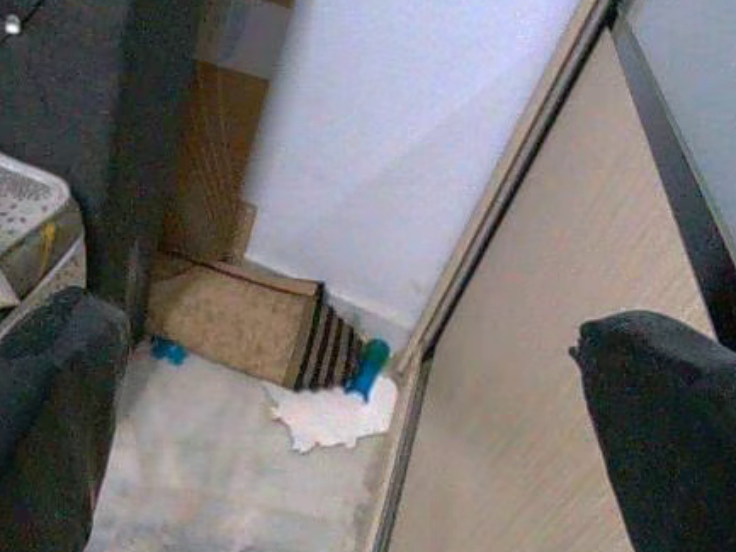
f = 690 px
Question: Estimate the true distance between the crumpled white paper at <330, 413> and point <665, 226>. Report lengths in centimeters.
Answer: 71.7

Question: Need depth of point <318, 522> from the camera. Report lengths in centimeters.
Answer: 96.3

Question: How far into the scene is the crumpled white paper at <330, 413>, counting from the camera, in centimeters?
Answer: 109.8

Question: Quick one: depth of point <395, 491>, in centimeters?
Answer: 93.1

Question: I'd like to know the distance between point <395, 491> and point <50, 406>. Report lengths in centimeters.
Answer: 91.2

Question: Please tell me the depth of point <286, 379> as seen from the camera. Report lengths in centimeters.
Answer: 109.0

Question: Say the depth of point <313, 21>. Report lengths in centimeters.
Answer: 103.5

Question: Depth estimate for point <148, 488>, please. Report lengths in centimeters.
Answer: 91.4

